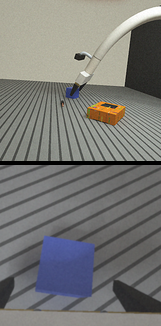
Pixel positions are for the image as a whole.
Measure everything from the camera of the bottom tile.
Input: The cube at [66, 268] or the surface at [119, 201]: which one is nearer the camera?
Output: The cube at [66, 268].
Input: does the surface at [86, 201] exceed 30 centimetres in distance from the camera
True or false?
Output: False.
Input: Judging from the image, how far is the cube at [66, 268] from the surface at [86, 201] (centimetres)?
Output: Around 11.1 centimetres.
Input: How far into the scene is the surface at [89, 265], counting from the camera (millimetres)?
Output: Around 141 millimetres.
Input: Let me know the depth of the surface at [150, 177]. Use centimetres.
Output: Around 25.7 centimetres.
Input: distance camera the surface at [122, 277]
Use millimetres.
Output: Around 195 millimetres.
